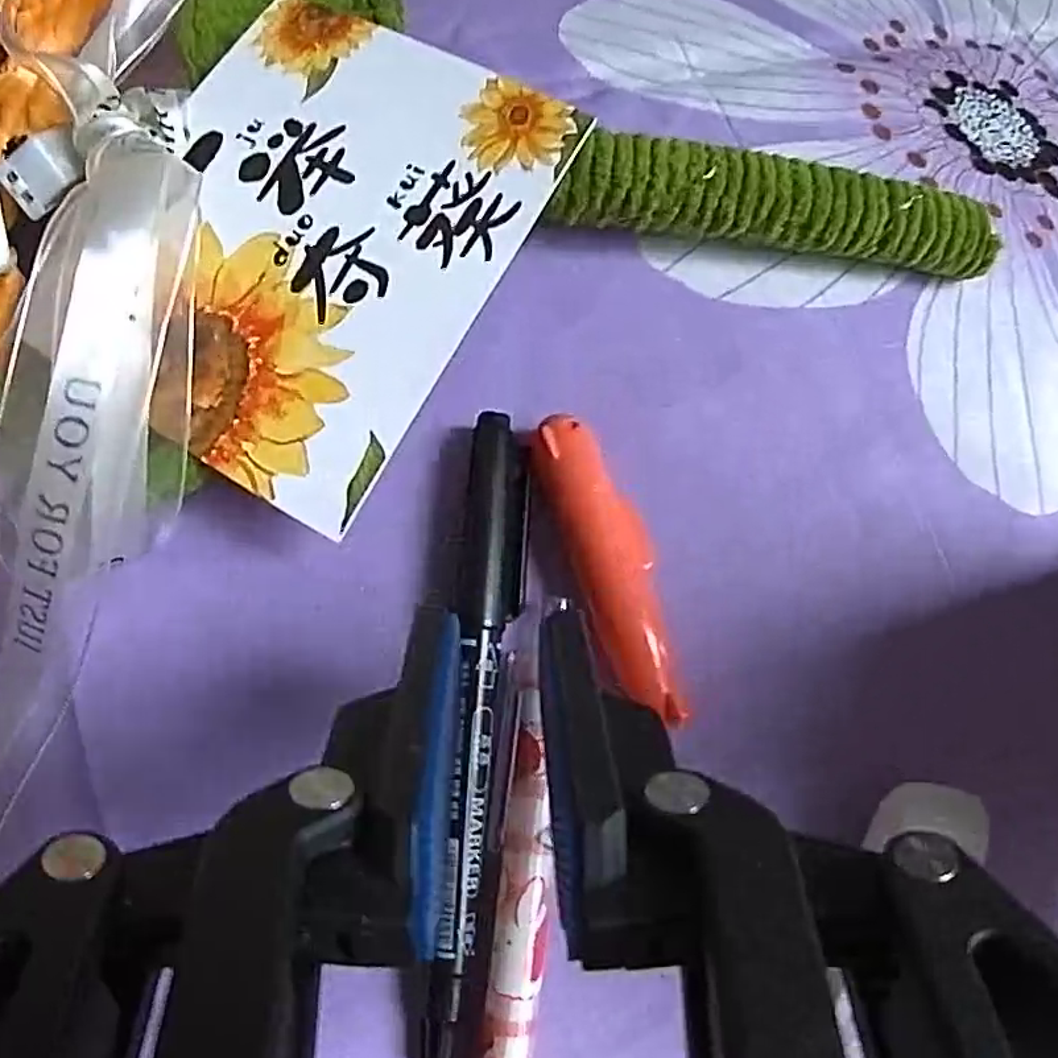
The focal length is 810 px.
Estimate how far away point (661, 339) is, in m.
0.187
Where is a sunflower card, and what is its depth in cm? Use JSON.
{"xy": [373, 178], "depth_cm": 17.0}
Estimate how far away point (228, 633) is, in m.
0.162
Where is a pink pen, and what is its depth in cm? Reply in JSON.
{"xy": [528, 822], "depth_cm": 13.8}
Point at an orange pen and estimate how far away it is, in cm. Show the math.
Pixel: (602, 529)
Edge pixels: (559, 416), (673, 726)
Span in pixels = √((673 − 559)² + (726 − 416)²) = 330 px
Real span ≈ 6.7 cm
Distance = focal length × real span ÷ span in pixels = 810 × 6.7 ÷ 330 = 16.4 cm
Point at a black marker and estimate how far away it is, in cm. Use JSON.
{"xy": [491, 536], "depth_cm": 16.0}
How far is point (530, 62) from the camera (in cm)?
22.2
